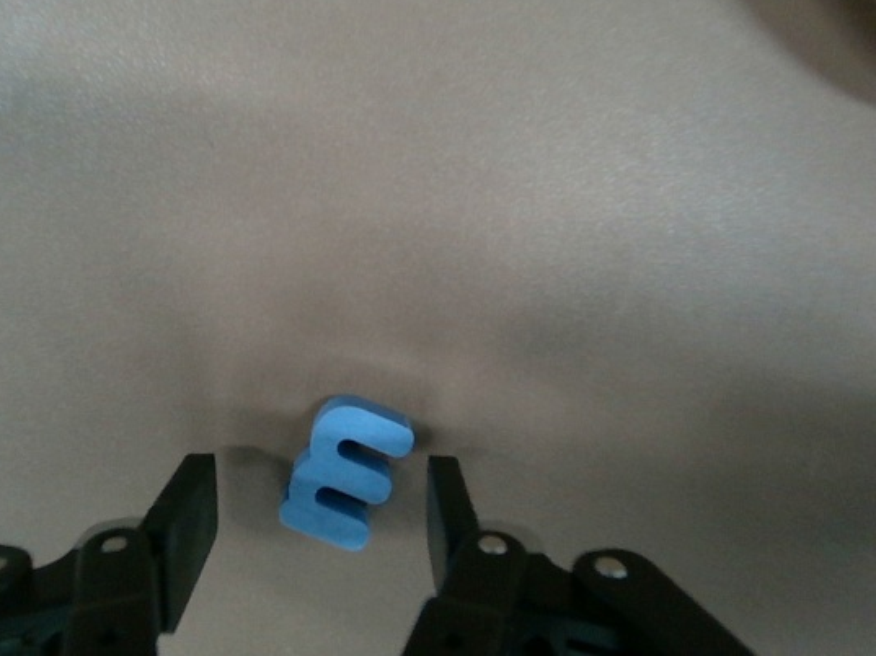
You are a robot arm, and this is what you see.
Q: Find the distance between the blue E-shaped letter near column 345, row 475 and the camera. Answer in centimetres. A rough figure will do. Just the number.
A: 15
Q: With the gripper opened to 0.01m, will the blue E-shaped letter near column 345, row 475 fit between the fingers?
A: No
